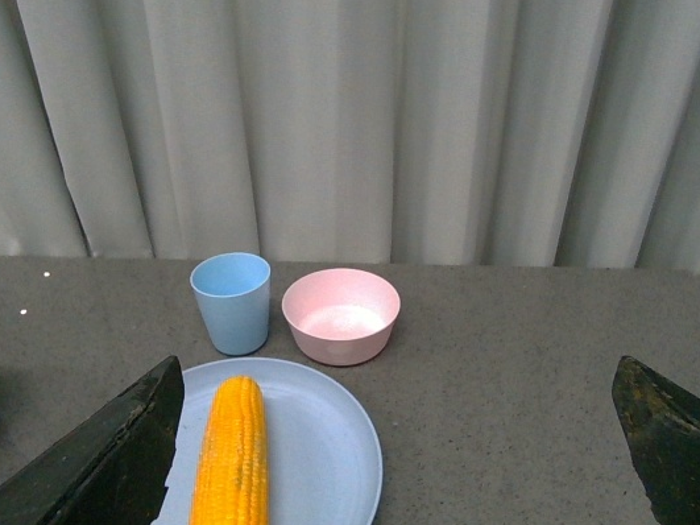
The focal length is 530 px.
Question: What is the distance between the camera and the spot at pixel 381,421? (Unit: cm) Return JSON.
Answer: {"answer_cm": 45.7}

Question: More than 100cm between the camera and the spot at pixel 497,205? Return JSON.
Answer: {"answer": false}

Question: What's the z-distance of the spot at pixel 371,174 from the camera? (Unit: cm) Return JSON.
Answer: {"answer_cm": 61.7}

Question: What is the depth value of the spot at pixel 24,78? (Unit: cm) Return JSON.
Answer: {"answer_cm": 56.8}

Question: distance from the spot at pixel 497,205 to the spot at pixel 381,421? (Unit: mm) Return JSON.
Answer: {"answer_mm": 343}

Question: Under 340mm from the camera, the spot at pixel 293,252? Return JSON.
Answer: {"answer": false}

